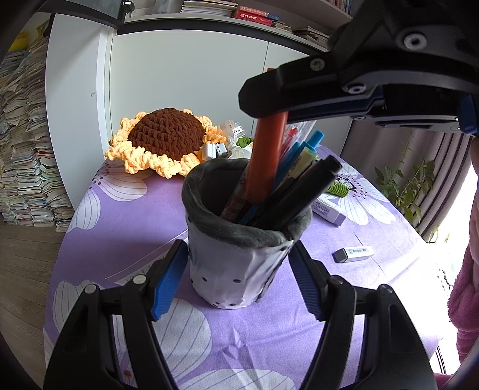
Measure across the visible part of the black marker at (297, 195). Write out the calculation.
Actual size ≈ 1.0 cm
Edges: (290, 188), (307, 206)
Size in the image = √((307 − 290)² + (206 − 188)²) = 25 px
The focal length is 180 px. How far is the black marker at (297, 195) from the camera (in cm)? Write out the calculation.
Distance from the camera = focal length × actual size ÷ size in the image = 180 × 1.0 ÷ 25 = 7.2 cm
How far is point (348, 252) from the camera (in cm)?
18.3
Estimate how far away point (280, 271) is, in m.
0.166
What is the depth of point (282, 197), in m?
0.080
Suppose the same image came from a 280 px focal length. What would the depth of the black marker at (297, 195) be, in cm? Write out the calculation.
Distance from the camera = focal length × actual size ÷ size in the image = 280 × 1.0 ÷ 25 = 11.2 cm
